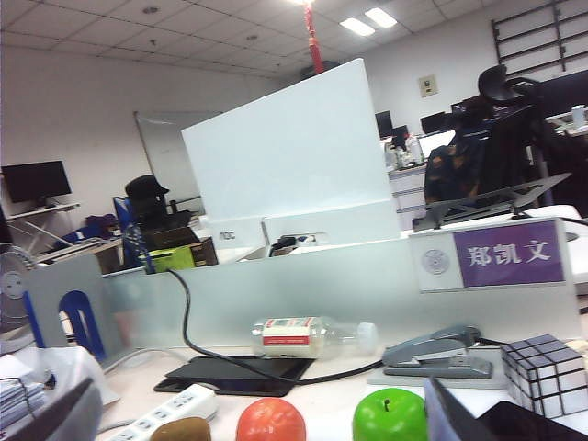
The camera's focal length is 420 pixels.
How far off is the grid cube from the hand's fingertips, in cm?
About 41.5 centimetres
Measure how far the apple at pixel column 270, row 420 sits above or below the gripper's centerline in the wrist view. Answer in cm.
30.9 centimetres down
Determine the axial distance between the fingertips and the apple at pixel column 270, row 420. Answer in cm.
About 19.0 centimetres
